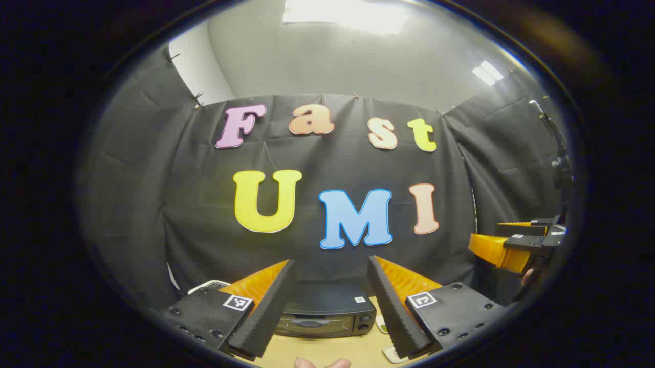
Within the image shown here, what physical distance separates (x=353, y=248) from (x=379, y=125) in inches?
32.11

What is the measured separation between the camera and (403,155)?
34.70 inches

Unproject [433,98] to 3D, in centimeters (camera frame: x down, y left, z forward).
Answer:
(-167.5, -173.9, 186.6)

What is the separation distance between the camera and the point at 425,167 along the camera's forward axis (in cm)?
87.6

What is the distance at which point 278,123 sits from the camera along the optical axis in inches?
34.55

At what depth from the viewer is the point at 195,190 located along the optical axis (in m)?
0.691

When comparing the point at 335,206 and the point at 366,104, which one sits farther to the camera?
the point at 366,104

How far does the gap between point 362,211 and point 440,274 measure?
724 millimetres

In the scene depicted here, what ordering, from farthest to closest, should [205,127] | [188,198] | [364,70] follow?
[364,70] > [205,127] > [188,198]

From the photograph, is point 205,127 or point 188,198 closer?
point 188,198

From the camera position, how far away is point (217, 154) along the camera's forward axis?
2.540 feet

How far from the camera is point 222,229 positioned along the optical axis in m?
0.676

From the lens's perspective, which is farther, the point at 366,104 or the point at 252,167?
the point at 366,104

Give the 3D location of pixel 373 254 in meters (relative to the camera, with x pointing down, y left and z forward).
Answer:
(0.375, -0.227, 0.732)

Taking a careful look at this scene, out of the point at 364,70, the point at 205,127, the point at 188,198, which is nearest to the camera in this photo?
the point at 188,198

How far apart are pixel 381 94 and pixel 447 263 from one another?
259.9 cm

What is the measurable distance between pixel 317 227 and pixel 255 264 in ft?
1.253

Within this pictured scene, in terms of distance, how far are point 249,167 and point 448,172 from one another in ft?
3.817

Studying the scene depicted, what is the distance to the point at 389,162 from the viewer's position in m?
0.863

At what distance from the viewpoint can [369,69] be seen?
1.669m

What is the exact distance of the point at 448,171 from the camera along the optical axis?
2.683ft

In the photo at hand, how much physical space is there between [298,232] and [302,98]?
3.083 feet

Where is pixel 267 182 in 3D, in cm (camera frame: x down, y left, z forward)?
(-3.1, 29.9, 77.9)
